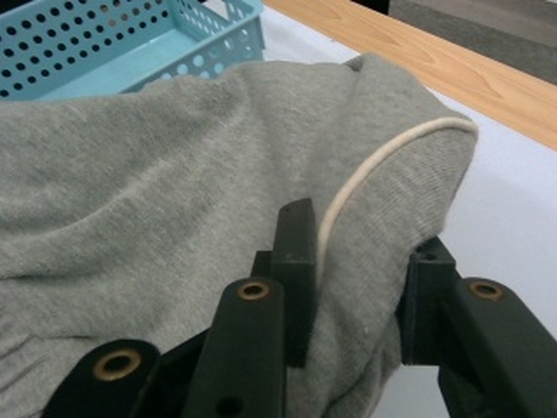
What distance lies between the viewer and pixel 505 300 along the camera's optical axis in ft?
0.22

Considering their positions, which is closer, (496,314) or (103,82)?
(496,314)

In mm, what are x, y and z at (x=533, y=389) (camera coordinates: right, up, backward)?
(33, -23, -45)

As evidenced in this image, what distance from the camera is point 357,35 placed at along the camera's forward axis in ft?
1.45

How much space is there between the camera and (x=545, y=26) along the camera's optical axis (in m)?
1.29

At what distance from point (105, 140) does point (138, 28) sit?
1.123 feet

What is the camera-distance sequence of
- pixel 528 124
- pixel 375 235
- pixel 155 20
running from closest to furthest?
pixel 375 235 < pixel 528 124 < pixel 155 20

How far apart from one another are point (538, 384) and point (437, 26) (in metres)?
1.70

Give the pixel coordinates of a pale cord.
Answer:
[371,162]

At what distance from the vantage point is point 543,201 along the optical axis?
10.07 inches

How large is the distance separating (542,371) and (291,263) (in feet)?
0.15

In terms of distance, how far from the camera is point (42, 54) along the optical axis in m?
0.42

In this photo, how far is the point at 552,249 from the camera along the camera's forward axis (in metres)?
0.23

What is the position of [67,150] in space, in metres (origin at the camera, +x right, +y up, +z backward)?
(-0.091, 0.025, -0.171)

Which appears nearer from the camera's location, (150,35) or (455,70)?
(455,70)

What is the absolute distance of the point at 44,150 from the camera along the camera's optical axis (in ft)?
0.56

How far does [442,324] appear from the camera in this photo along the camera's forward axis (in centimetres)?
7.4

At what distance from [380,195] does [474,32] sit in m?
1.64
